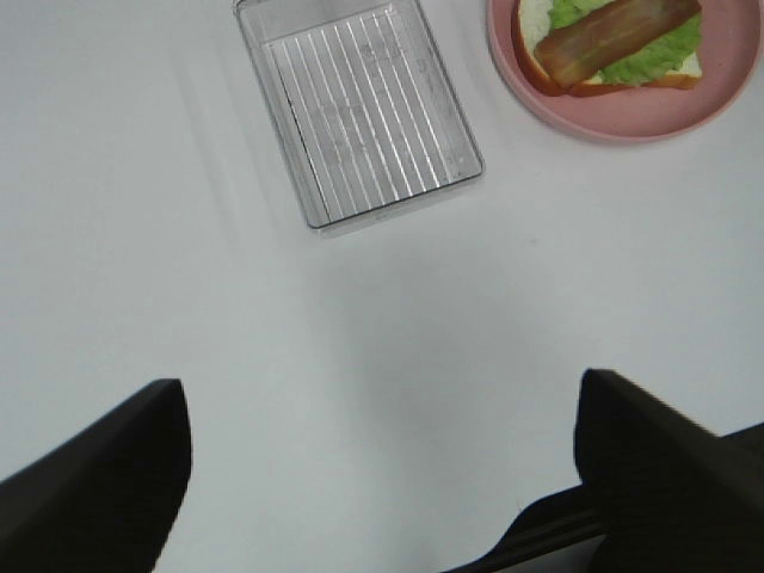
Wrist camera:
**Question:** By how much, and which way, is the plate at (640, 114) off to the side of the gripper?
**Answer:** Estimate: 20.9cm right.

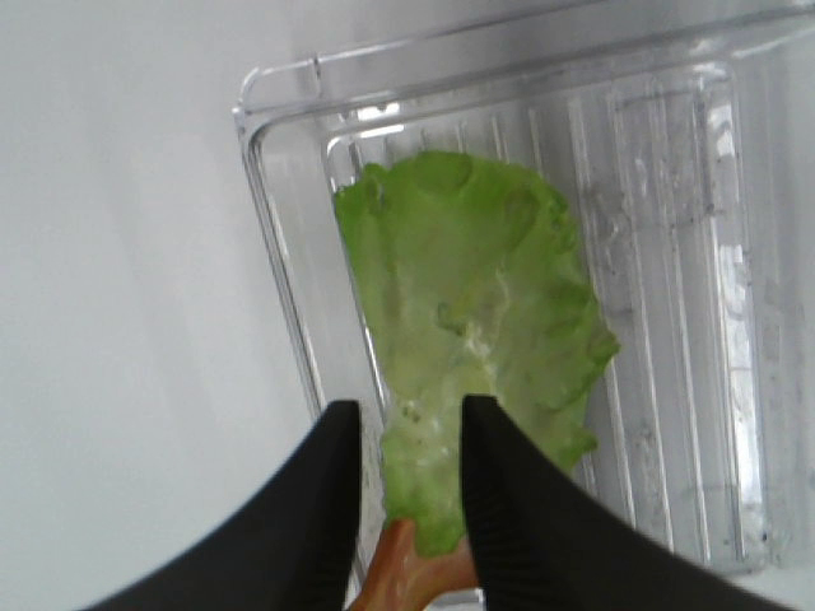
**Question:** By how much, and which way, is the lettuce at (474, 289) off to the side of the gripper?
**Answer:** Estimate: 1.8cm right.

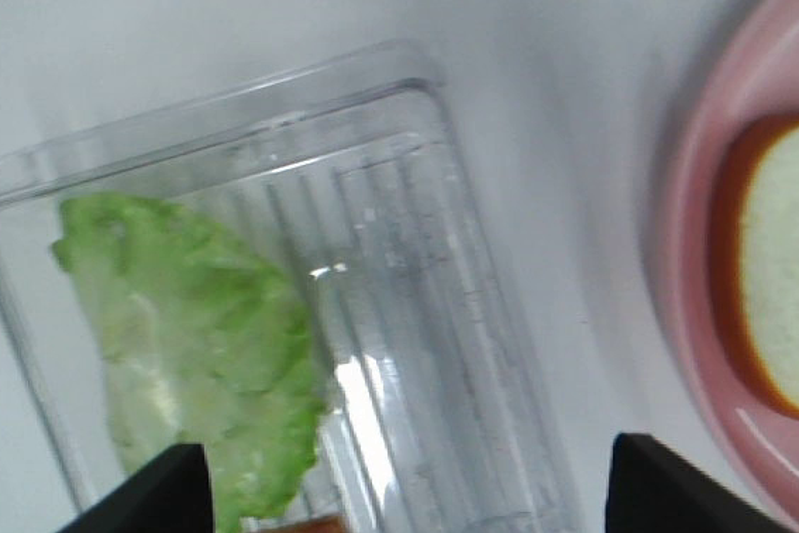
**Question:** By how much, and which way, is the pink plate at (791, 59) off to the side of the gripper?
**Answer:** Estimate: 12.0cm right.

